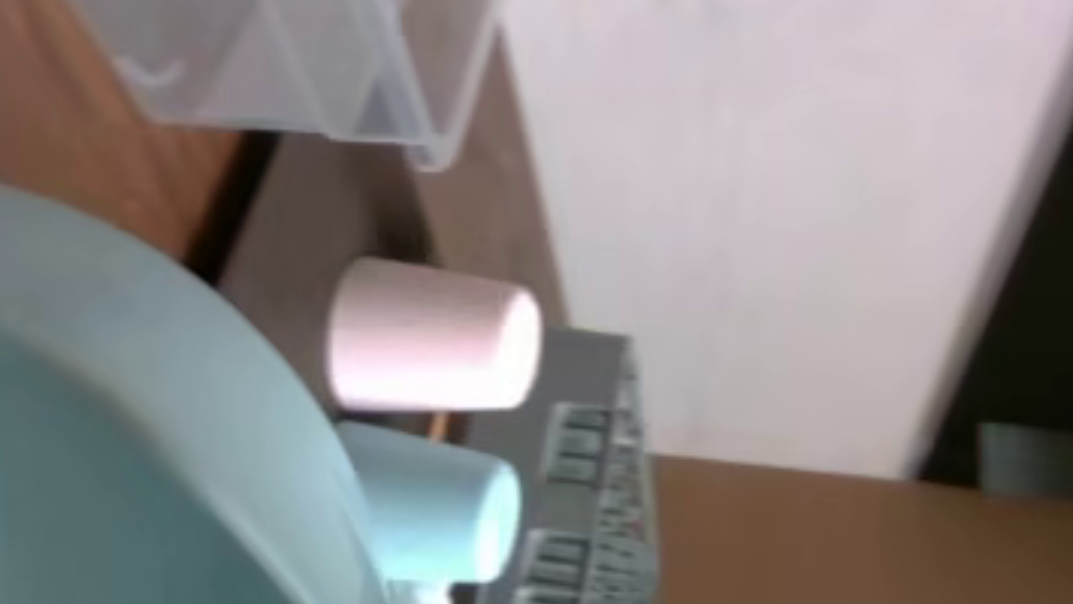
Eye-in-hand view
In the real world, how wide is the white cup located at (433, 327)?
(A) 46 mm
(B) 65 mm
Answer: (B)
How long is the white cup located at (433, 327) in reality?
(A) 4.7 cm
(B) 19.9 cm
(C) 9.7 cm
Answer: (C)
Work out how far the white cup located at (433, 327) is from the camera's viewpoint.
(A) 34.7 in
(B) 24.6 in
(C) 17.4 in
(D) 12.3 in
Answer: (C)
